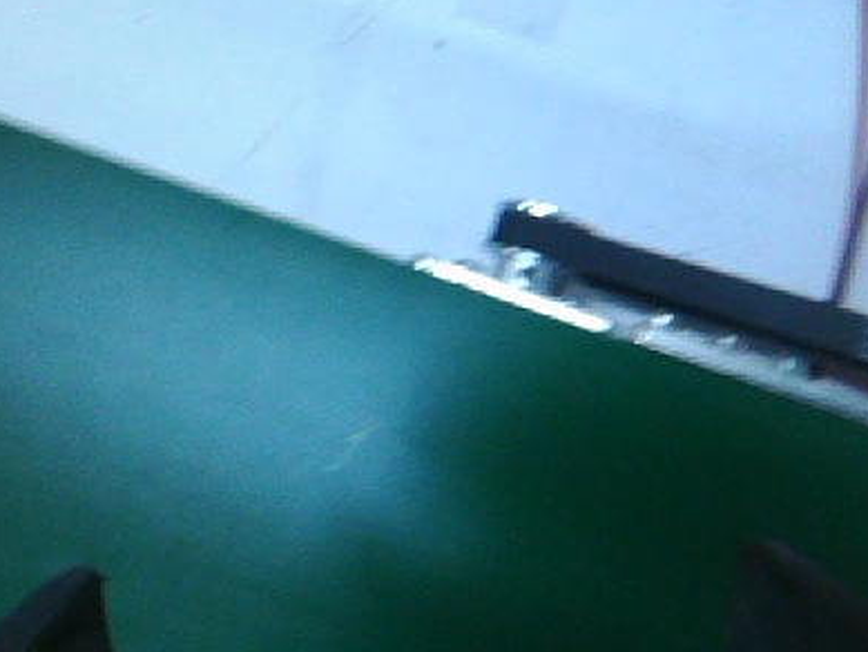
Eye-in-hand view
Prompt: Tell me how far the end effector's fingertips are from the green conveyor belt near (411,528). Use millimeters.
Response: 121 millimetres.

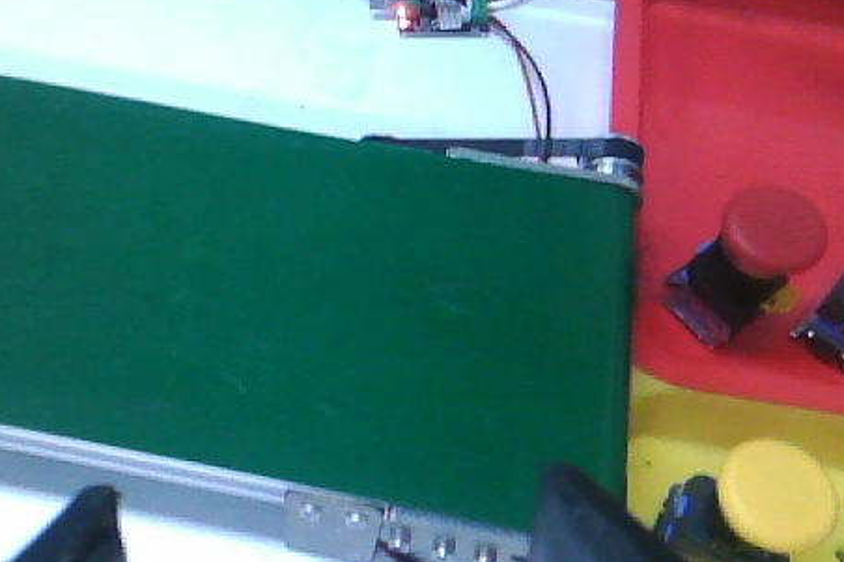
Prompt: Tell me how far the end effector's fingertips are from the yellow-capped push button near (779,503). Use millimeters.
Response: 236 millimetres.

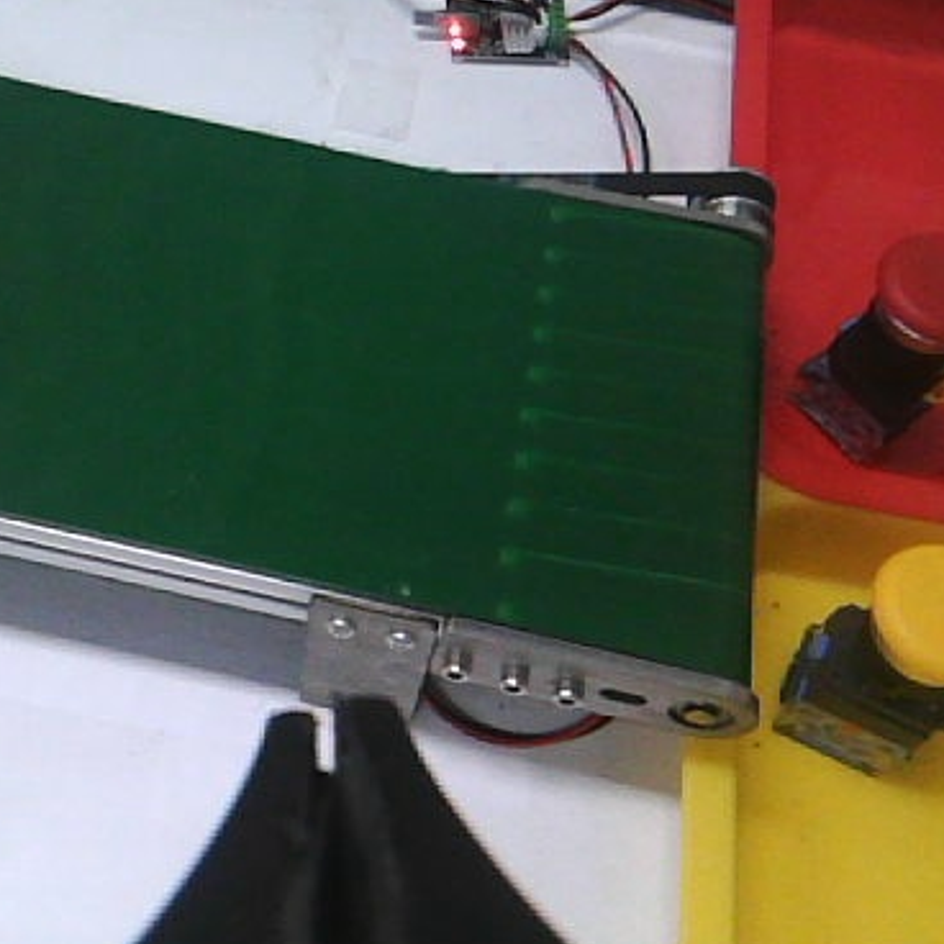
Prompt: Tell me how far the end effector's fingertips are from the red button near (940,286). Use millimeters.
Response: 312 millimetres.

